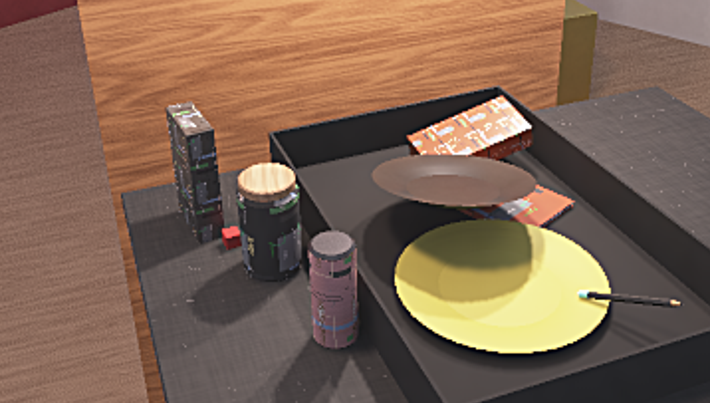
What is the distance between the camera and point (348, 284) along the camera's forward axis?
97.3cm

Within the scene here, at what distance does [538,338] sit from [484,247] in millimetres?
186

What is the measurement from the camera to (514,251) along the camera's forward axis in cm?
116.0

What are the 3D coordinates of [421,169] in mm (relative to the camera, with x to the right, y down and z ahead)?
(94, -47, 1234)

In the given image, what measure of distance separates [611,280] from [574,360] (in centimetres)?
15.9

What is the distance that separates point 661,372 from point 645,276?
208mm

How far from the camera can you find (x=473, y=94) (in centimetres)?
141.2

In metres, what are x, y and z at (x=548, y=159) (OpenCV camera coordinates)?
(0.295, -0.066, 1.332)

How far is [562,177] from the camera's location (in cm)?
130.8

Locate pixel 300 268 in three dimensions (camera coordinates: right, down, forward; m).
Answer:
(-0.073, 0.088, 1.148)

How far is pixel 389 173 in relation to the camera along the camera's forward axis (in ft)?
3.93

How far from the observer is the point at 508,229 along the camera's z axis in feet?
3.90

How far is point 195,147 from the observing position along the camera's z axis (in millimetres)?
1118

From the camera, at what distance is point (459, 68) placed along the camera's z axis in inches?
71.10

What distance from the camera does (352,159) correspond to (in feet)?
4.52
